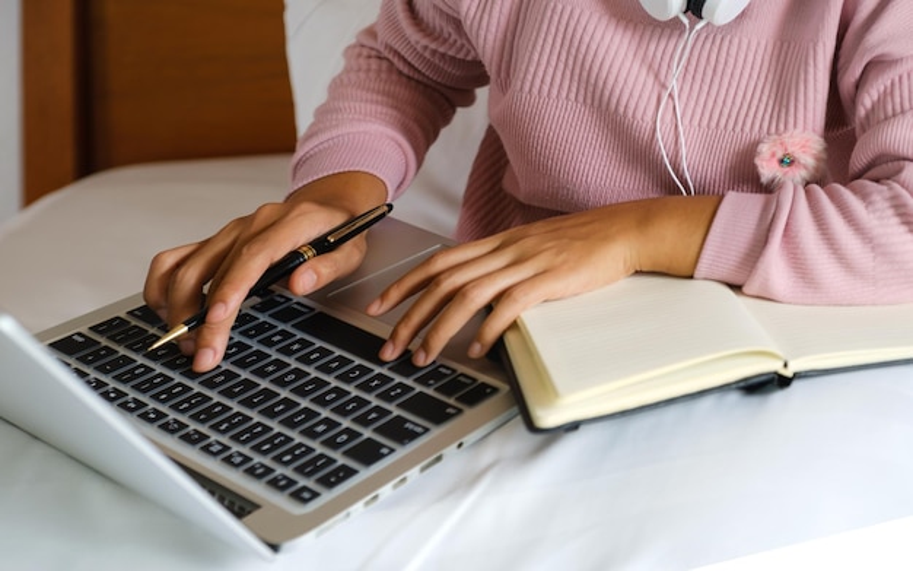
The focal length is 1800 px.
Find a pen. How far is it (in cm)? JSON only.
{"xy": [293, 262], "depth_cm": 96.5}
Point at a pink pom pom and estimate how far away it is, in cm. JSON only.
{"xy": [791, 158], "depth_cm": 100.4}
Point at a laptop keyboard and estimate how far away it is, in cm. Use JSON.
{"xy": [276, 395], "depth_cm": 86.7}
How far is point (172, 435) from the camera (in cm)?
84.3
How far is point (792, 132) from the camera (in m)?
1.012
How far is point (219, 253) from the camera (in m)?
0.993
